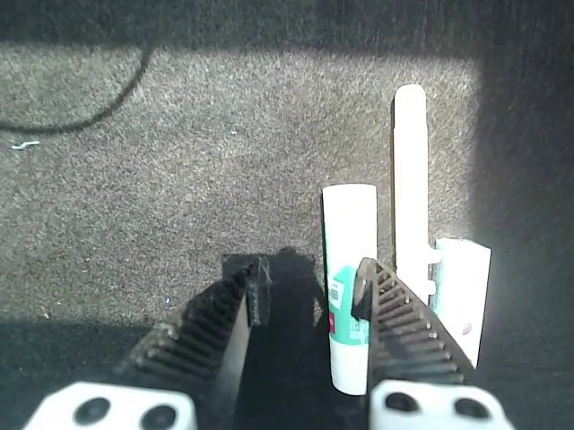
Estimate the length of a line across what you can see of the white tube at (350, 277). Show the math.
Real span ≈ 8.2 cm
Edges: (349, 184), (352, 394)
Apparent span = sqrt((352 - 349)^2 + (394 - 184)^2) = 210 px
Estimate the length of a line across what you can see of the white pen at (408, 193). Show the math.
Real span ≈ 1.3 cm
Edges: (393, 194), (428, 192)
Apparent span = sqrt((428 - 393)^2 + (194 - 192)^2) = 35 px
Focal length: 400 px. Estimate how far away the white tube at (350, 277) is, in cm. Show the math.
Depth = focal length * real span / apparent span = 400 * 8.2 / 210 = 15.6 cm
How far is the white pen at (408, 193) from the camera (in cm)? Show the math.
Depth = focal length * real span / apparent span = 400 * 1.3 / 35 = 14.9 cm
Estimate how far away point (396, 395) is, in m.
0.075
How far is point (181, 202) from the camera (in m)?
0.166
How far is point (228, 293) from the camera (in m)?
0.117
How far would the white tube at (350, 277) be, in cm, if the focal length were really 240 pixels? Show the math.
Depth = focal length * real span / apparent span = 240 * 8.2 / 210 = 9.4 cm
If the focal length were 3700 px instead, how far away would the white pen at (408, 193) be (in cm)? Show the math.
Depth = focal length * real span / apparent span = 3700 * 1.3 / 35 = 137.4 cm
